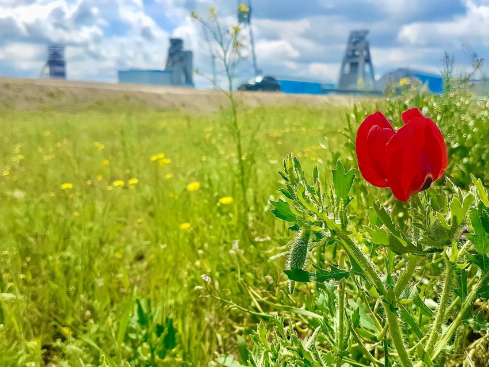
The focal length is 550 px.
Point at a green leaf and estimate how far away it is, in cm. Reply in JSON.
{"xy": [316, 275], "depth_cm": 30.1}
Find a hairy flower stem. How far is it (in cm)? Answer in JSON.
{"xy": [442, 305], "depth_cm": 31.0}
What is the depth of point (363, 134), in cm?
30.2
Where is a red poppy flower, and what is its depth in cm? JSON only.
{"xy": [401, 153], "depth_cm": 28.9}
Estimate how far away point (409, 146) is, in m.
0.289
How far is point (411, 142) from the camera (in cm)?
29.0
